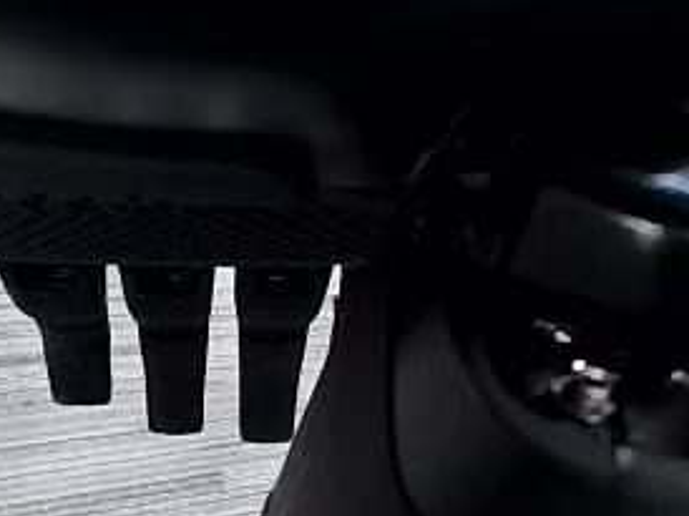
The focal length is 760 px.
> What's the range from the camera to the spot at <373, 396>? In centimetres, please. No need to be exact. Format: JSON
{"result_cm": 6}
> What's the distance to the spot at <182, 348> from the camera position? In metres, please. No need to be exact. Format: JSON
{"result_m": 0.15}
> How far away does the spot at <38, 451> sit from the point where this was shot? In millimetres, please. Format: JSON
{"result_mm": 507}
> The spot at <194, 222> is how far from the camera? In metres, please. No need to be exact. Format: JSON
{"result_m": 0.08}
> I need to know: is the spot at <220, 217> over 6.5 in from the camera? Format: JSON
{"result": false}
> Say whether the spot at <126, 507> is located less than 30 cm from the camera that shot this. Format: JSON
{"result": false}
